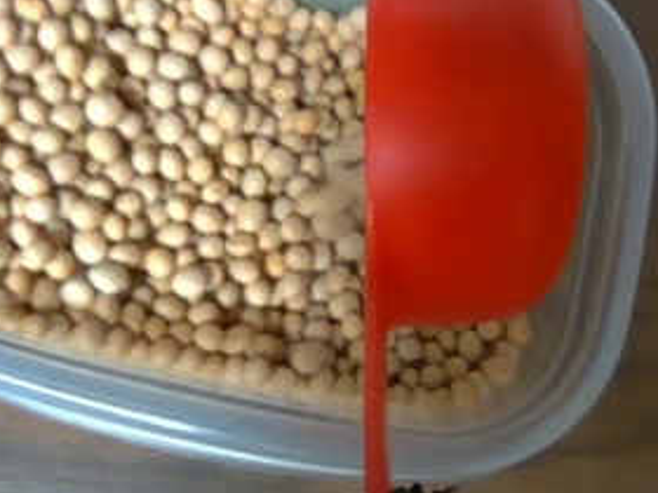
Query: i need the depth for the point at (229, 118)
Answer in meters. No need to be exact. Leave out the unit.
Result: 0.18
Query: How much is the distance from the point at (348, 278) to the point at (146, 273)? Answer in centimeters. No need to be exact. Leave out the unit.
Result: 4
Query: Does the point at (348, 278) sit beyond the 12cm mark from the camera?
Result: yes
